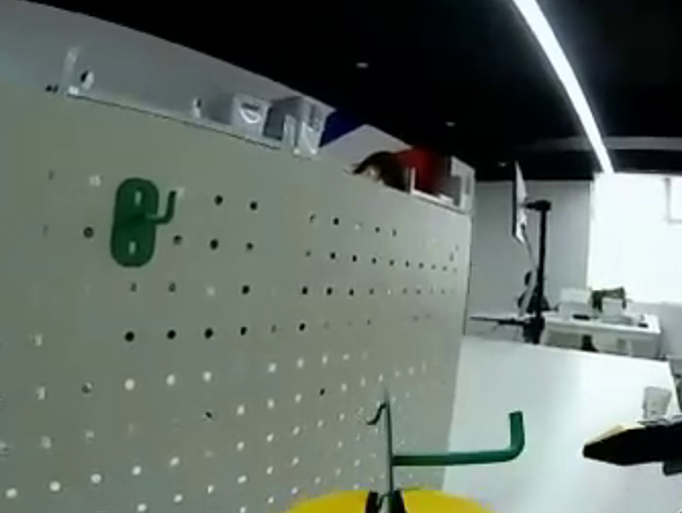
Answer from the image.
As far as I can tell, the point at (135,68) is 243.8 centimetres from the camera.
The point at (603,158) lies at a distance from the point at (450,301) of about 499.2 centimetres.
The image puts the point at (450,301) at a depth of 47.7 centimetres.
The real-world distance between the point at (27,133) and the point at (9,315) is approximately 8.3 centimetres.
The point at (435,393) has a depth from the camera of 46.6 centimetres.
